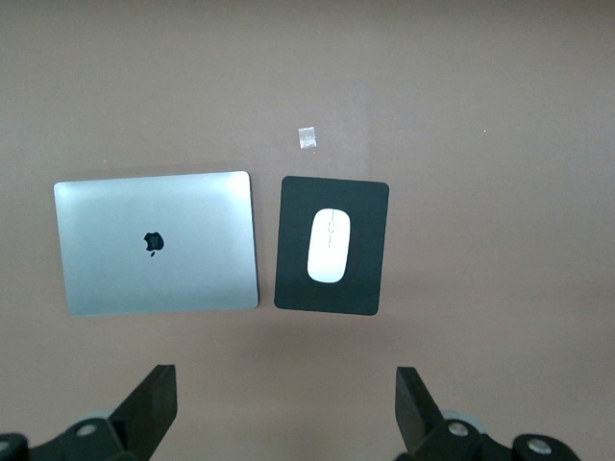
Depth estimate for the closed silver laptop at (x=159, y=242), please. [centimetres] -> Around 56.6cm.
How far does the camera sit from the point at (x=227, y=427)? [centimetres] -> Around 60.7cm.
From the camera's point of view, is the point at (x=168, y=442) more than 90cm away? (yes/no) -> No.
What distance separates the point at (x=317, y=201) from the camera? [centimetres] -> Around 56.5cm.
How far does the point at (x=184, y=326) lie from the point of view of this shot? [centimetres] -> Around 59.1cm.
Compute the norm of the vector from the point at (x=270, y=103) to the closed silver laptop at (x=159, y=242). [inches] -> Around 10.6in.
